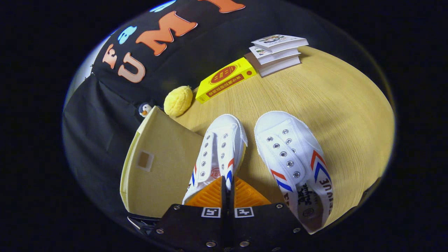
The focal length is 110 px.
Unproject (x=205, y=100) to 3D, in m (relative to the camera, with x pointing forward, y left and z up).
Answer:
(0.454, 0.094, 0.146)

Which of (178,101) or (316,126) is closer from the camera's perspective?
(316,126)

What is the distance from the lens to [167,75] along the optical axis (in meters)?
0.654

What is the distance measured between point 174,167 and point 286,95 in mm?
310

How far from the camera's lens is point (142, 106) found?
0.569 m

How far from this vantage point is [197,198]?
8.7 cm

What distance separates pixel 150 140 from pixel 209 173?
13.5 cm

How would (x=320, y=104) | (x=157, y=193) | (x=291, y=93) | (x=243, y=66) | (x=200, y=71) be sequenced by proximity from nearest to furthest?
1. (x=157, y=193)
2. (x=320, y=104)
3. (x=291, y=93)
4. (x=243, y=66)
5. (x=200, y=71)

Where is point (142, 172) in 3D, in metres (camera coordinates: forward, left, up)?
(0.141, 0.144, -0.080)

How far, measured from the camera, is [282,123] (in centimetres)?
16.4

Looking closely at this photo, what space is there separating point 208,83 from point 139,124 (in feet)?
3.208

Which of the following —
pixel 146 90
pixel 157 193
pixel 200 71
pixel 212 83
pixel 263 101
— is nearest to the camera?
pixel 157 193

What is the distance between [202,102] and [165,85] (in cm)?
53.5

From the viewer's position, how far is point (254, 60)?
0.358 metres

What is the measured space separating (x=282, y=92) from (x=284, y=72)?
118 millimetres

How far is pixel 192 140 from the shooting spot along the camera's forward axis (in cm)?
27.7

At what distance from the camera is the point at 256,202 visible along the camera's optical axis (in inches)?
3.16

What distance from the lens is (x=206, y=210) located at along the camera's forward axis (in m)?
0.062

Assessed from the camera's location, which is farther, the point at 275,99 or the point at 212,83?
the point at 212,83

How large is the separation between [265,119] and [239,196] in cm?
14.2

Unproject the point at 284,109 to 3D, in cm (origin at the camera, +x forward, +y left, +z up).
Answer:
(22.2, -12.3, 5.3)

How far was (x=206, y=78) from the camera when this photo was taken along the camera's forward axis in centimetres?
52.0
